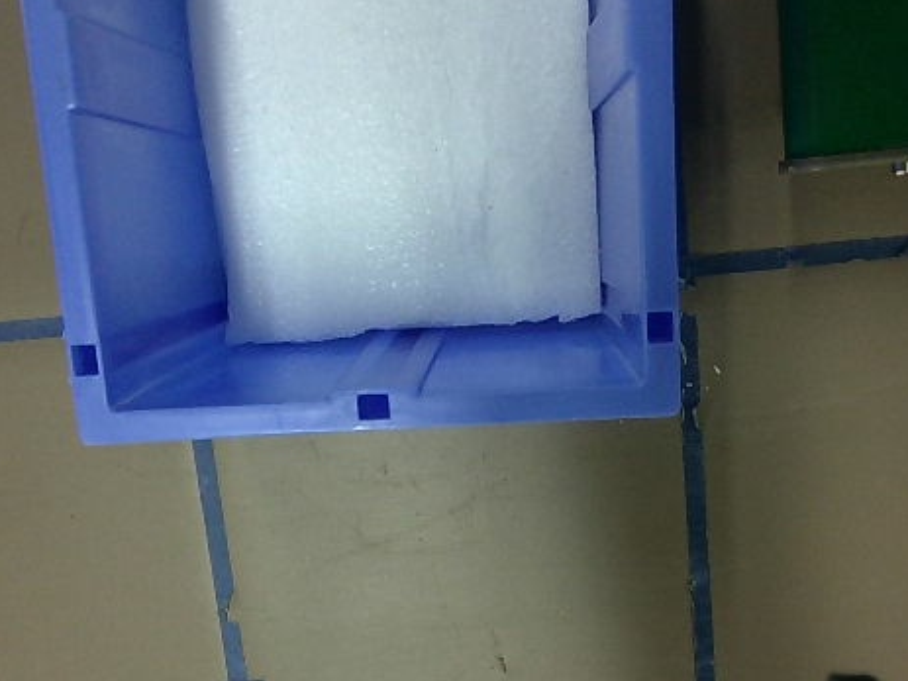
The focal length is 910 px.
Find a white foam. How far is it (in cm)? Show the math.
Pixel: (391, 46)
Opposite edges: (203, 122), (587, 106)
Span in the image = √((587 − 203)² + (122 − 106)²) = 384 px
Physical span ≈ 16.3 cm
Depth = focal length × physical span / span in the image = 910 × 16.3 / 384 = 38.6 cm
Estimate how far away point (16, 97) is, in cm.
42.2
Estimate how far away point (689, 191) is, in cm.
42.0
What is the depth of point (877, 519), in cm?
44.7
